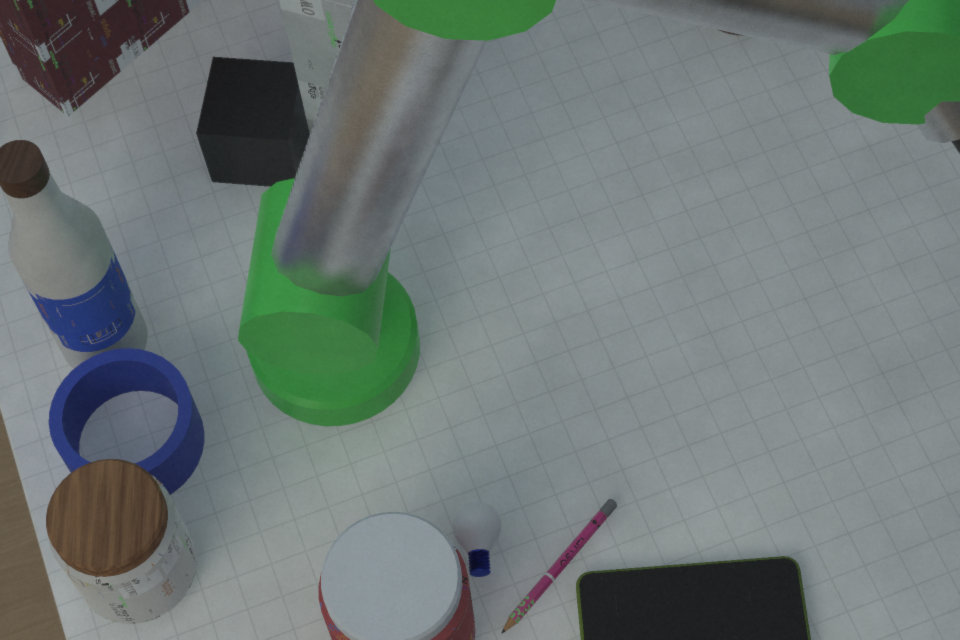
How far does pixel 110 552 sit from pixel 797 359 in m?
0.473

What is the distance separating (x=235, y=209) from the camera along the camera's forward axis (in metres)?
1.346

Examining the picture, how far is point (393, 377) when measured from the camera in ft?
4.081

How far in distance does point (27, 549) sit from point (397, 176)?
1357mm

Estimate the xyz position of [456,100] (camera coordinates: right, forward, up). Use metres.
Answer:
(-0.012, 0.976, 0.114)

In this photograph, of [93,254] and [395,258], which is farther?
[395,258]

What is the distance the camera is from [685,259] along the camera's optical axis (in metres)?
1.312

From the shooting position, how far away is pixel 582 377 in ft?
4.179

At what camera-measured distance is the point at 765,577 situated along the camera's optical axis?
1.195 m

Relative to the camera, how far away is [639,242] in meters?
1.320

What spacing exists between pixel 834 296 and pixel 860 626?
235 mm

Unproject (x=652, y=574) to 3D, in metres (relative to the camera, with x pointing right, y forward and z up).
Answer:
(0.110, 1.199, -0.162)

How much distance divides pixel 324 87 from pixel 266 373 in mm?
196

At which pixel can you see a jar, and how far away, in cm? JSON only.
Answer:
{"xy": [121, 541], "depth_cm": 112.7}

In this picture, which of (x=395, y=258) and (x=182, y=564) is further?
(x=395, y=258)

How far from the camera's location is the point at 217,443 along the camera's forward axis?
126.3 cm

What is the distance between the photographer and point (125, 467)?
1.149m

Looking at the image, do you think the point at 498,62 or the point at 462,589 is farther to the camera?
the point at 498,62
